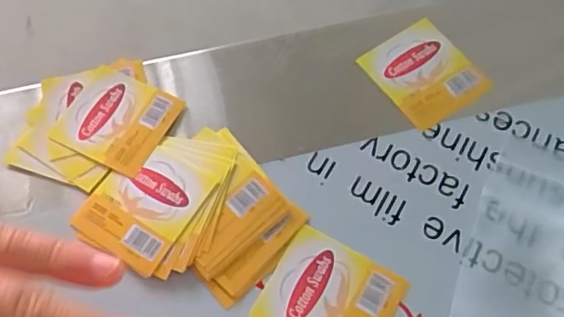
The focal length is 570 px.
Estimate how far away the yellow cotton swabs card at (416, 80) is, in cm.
23.8
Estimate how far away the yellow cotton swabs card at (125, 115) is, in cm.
23.1
